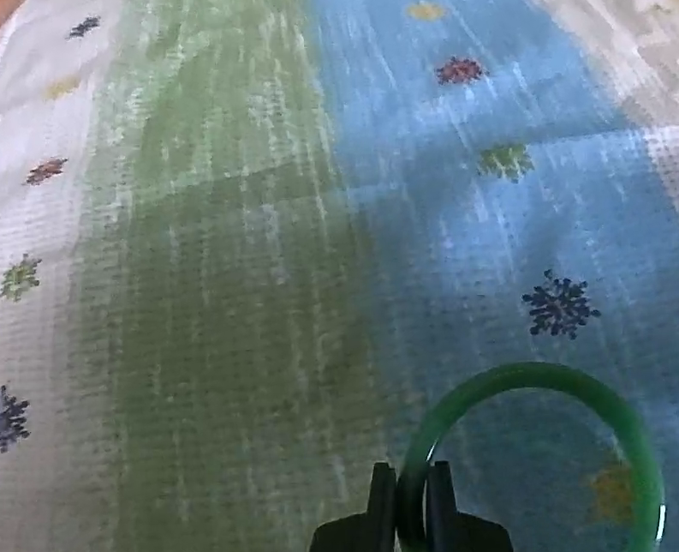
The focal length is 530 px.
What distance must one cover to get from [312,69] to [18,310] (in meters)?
0.16

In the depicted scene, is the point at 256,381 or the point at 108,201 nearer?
the point at 256,381

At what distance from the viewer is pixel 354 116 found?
20.3 cm

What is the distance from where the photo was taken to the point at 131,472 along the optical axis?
13.8 cm

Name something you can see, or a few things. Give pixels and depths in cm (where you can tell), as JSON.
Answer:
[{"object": "striped multicolour cloth", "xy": [228, 215], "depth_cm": 18.4}, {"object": "green bangle", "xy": [640, 464]}]

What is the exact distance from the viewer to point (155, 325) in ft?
0.54

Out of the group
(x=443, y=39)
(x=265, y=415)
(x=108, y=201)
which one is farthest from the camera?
(x=443, y=39)

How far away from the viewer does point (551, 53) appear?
213mm

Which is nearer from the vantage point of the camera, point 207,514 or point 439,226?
point 207,514

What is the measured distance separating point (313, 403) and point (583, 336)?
8.3cm

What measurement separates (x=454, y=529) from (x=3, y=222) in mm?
217

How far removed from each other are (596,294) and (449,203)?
2.26 inches

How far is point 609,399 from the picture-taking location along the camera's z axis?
0.386 feet

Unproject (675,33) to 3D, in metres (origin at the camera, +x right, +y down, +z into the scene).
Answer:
(0.174, -0.141, 0.222)

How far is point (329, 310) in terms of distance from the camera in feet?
0.53

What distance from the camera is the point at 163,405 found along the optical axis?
0.489ft

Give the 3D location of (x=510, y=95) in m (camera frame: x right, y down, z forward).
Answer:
(0.068, -0.076, 0.200)

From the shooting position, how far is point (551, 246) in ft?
0.53
